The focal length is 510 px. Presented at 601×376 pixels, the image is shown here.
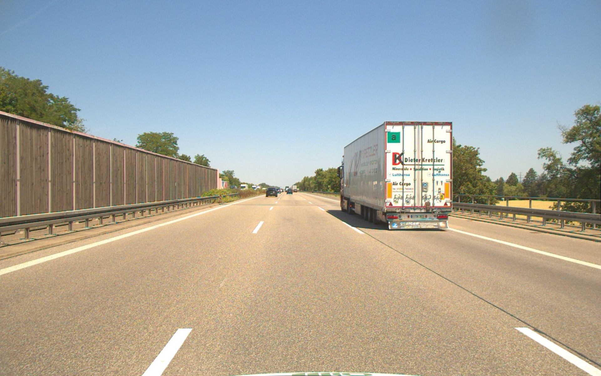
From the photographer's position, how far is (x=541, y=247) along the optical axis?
13.5m

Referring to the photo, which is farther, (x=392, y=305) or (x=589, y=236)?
(x=589, y=236)

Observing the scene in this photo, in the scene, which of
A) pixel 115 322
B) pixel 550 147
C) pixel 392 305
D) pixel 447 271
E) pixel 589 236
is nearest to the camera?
pixel 115 322

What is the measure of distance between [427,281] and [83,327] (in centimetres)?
535

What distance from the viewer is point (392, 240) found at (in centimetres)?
1507

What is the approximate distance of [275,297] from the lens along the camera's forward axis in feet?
23.7

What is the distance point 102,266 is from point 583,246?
40.4 ft

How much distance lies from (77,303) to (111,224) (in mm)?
13386

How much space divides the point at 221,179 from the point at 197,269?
53.1 m

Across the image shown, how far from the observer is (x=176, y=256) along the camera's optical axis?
11.6m

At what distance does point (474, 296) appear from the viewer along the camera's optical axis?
7338 millimetres

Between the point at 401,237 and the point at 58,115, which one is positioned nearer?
the point at 401,237

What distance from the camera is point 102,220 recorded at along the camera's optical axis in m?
18.6

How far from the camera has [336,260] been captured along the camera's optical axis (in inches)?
428

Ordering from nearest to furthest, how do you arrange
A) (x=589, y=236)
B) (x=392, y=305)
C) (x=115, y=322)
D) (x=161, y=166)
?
(x=115, y=322), (x=392, y=305), (x=589, y=236), (x=161, y=166)

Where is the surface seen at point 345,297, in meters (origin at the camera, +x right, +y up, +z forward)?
(0.57, -1.53, 7.19)

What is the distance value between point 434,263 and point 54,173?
13.3 m

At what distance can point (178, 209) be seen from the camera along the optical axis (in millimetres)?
31665

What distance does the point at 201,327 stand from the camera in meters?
5.70

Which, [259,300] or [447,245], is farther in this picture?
[447,245]

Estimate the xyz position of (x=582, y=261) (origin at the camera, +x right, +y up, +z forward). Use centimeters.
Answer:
(610, -160, 1114)

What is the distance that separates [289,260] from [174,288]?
3581 mm

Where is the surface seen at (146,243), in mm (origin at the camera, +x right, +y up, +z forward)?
(-4379, -1537, 13890)
